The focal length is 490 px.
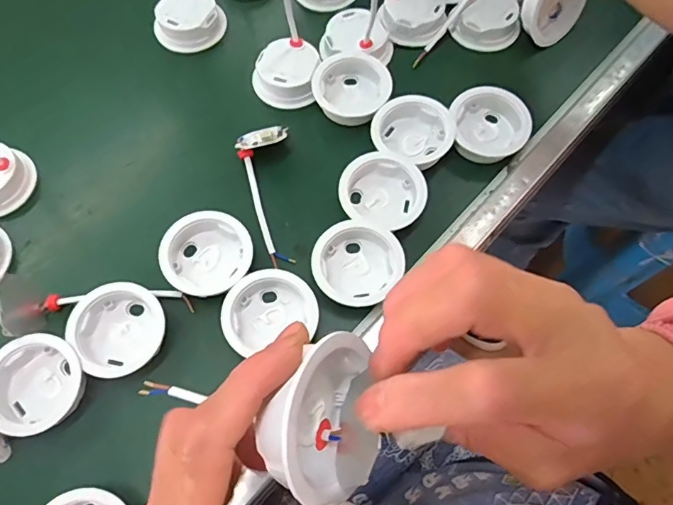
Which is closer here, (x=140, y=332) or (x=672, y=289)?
(x=140, y=332)

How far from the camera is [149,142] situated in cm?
49.2

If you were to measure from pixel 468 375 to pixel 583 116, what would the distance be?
40.4 cm

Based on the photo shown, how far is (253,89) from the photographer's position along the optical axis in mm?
492

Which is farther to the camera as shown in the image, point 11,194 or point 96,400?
point 11,194

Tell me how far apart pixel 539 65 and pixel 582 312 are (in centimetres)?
45.6

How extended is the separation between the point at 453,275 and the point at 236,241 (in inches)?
10.79

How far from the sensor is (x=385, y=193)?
436 millimetres

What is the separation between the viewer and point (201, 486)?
16.1 centimetres

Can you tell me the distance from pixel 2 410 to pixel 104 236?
0.521 ft

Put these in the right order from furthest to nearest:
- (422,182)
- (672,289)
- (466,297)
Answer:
(672,289)
(422,182)
(466,297)

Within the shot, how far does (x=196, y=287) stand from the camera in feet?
1.273

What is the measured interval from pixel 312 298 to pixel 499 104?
0.842ft

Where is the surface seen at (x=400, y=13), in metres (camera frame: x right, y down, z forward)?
(0.062, -0.234, 0.511)

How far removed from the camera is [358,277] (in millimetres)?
403

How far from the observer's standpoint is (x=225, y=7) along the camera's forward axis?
54.3cm

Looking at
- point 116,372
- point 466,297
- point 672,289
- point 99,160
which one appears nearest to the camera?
point 466,297

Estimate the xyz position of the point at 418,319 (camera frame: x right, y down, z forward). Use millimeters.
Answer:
(28, 24, 169)

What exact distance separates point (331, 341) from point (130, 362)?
0.237 meters

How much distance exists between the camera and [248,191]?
440 millimetres

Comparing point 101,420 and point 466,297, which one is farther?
point 101,420

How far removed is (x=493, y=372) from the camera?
14.9 cm

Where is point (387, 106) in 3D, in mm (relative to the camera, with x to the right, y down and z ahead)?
(45, -130, 456)
